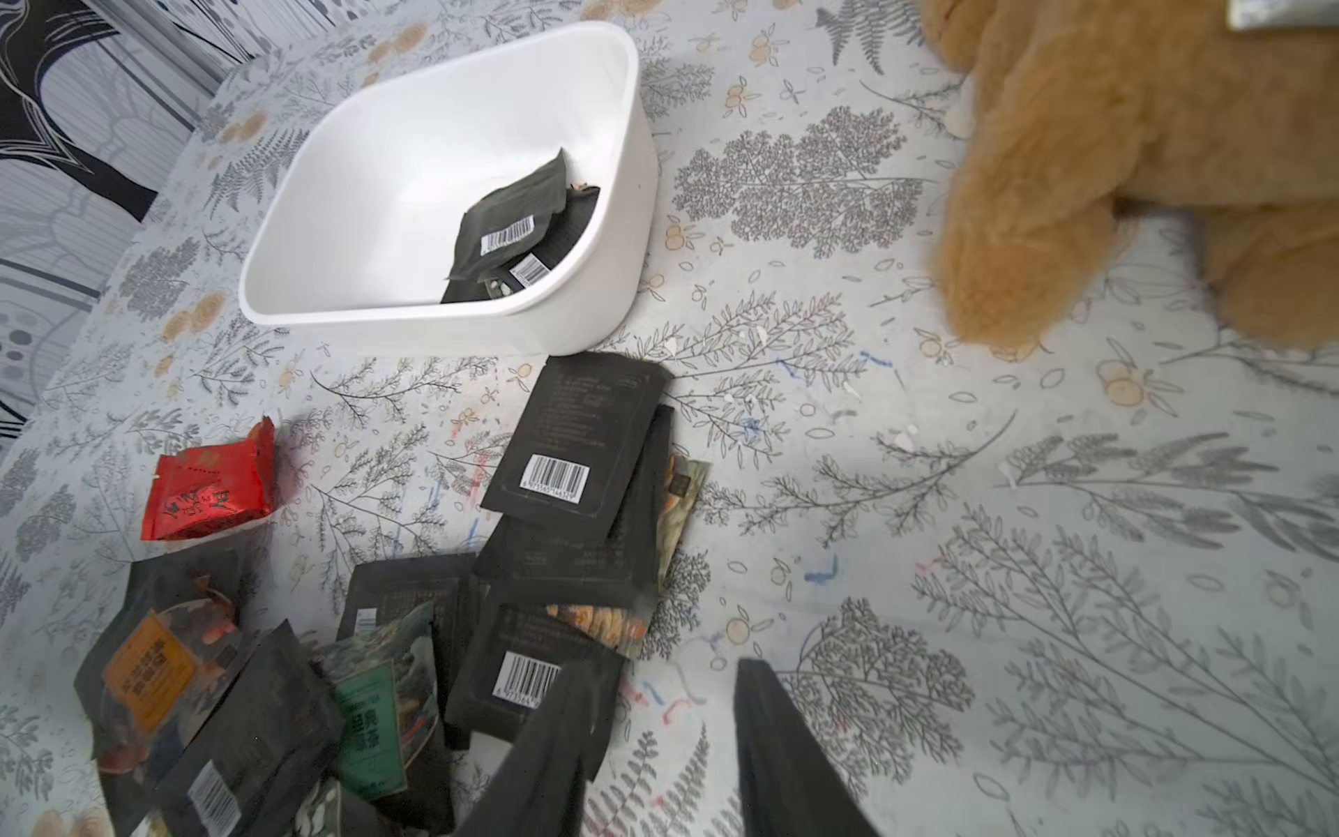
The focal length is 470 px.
<question>Of the right or left border of the picture, which does the red tea bag seen at (211, 492) sit away from?</question>
<answer>Right.</answer>
<question>Which side, right or left, should the arm veer to avoid clipping the red tea bag seen at (211, 492)?</question>
<answer>Right.</answer>
